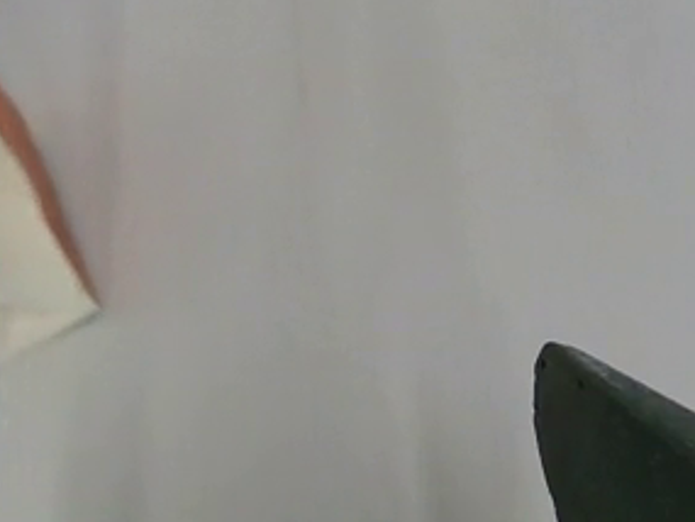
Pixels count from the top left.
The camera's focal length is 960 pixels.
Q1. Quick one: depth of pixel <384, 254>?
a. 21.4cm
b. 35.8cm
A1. b. 35.8cm

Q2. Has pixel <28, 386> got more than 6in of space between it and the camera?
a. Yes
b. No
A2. a. Yes

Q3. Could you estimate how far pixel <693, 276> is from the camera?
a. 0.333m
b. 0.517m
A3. a. 0.333m

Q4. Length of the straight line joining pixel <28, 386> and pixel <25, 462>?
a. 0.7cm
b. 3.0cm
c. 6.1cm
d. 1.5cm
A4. b. 3.0cm

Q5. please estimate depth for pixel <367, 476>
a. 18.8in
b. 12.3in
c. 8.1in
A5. b. 12.3in

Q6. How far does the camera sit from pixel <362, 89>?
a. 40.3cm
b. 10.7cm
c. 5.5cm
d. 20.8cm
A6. a. 40.3cm

